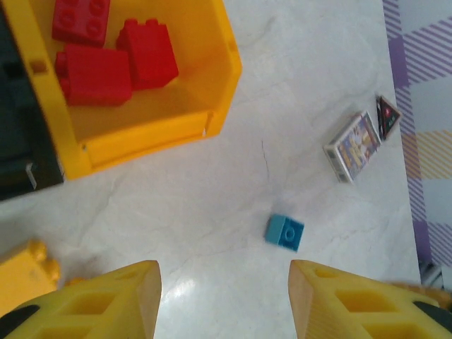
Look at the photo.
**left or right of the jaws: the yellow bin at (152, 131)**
left

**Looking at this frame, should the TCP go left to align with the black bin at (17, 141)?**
Yes

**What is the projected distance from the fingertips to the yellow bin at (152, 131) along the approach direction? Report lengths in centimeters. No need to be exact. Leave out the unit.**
12

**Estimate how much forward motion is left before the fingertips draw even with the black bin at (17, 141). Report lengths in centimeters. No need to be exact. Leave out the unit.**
7

